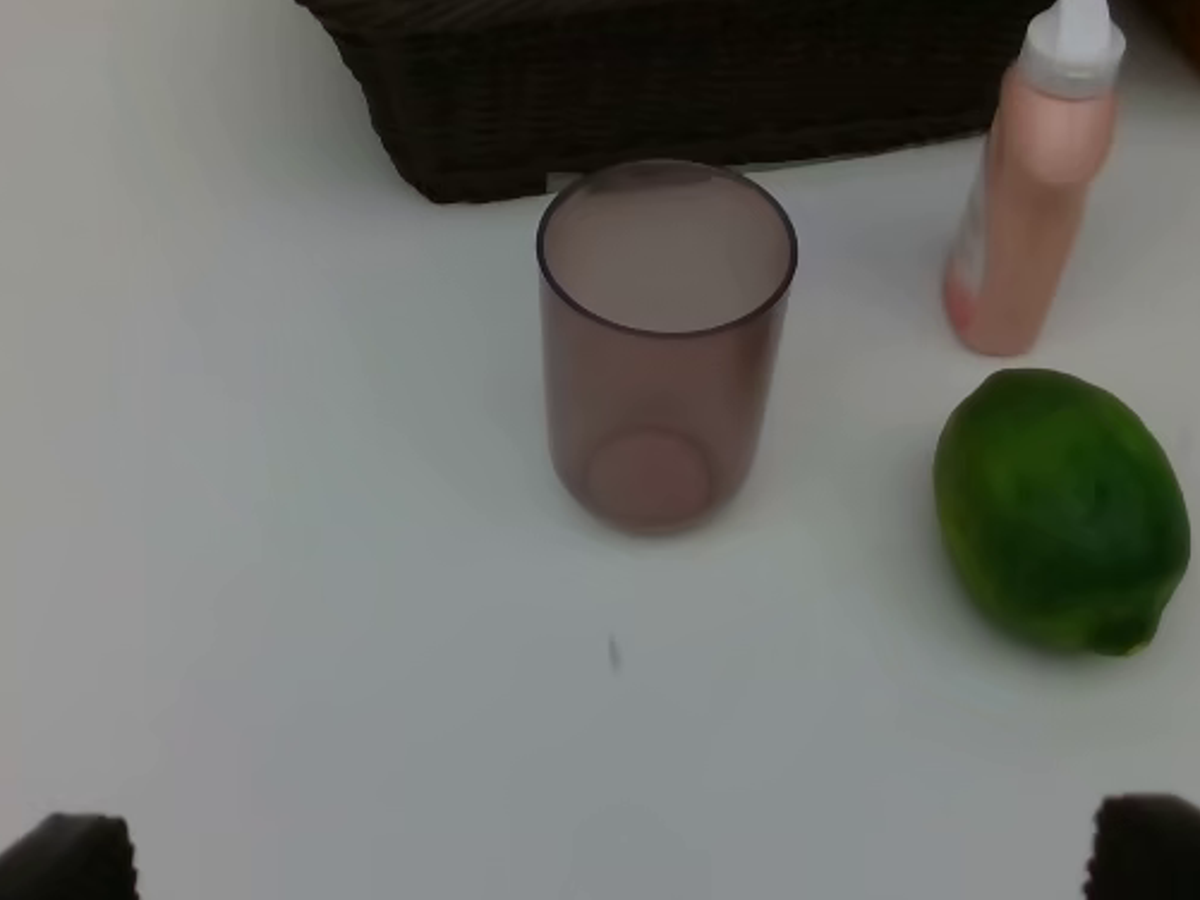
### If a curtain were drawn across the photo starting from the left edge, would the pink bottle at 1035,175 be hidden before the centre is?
No.

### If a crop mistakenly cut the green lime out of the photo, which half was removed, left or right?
Right.

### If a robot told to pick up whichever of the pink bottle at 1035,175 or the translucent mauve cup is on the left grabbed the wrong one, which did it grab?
The pink bottle.

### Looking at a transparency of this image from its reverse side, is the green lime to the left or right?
Left.

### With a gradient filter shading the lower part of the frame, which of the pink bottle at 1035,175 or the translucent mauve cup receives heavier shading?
The translucent mauve cup.

